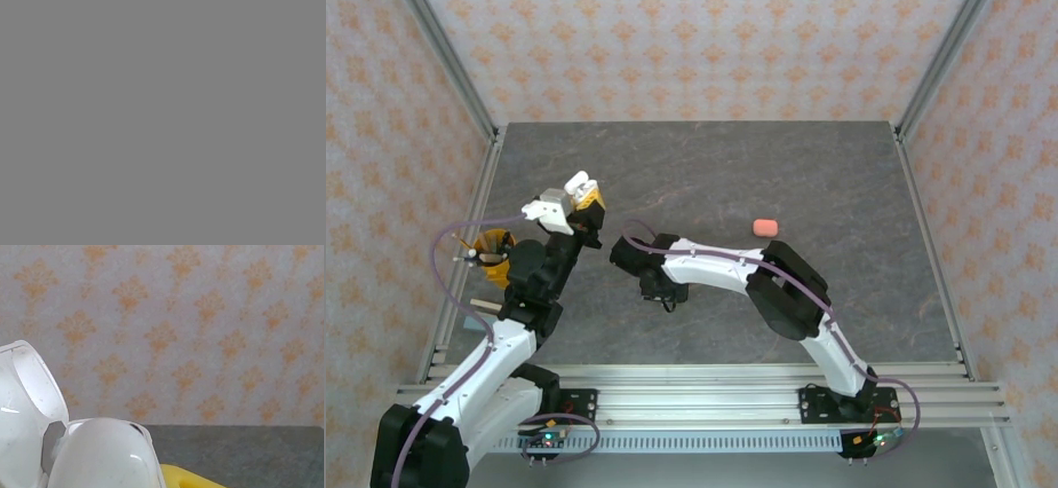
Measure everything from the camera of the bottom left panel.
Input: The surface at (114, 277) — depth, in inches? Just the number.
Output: 22.6
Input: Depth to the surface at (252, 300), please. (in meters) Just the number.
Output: 0.712
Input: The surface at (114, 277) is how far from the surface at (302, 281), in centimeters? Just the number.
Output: 35.1
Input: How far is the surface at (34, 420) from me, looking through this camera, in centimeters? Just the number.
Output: 7.1
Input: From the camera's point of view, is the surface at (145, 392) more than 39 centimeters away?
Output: yes
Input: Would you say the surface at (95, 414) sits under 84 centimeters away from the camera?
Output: yes
